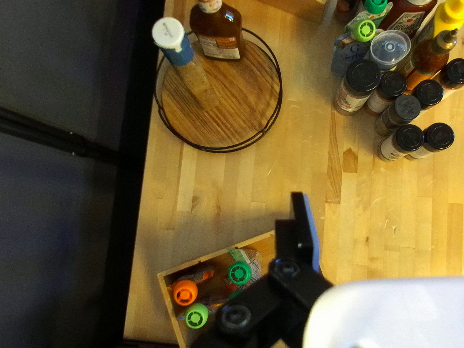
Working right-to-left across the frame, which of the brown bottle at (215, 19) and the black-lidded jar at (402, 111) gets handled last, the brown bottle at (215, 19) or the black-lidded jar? the brown bottle
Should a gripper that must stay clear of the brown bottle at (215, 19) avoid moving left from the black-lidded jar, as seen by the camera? yes
